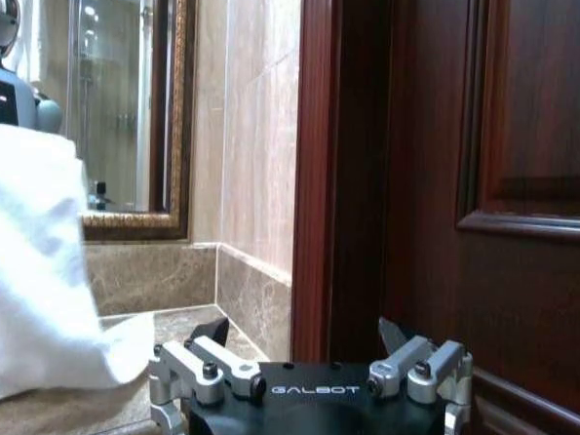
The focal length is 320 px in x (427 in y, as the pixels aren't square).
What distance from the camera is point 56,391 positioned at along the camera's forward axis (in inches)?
16.62

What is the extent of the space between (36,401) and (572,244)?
2.060ft

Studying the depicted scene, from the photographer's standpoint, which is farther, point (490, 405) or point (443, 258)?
point (443, 258)

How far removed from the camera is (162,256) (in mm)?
734

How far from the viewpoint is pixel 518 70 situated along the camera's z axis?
34.1 centimetres

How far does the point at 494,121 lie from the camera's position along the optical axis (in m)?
0.360

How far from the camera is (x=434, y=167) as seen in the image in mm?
419

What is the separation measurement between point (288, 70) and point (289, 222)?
0.659 ft

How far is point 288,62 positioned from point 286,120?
3.00 inches

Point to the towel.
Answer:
[32, 286]

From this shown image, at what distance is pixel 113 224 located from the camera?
2.196 feet

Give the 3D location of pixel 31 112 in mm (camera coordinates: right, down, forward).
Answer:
(-989, -300, 1204)

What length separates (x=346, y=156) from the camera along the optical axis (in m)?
0.446

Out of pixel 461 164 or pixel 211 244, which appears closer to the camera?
pixel 461 164

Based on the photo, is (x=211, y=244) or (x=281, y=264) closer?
(x=281, y=264)

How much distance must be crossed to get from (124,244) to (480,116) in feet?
2.239

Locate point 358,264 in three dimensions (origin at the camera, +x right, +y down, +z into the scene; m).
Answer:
(0.099, 0.052, 0.462)

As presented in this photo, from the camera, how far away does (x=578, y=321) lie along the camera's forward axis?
0.293 meters
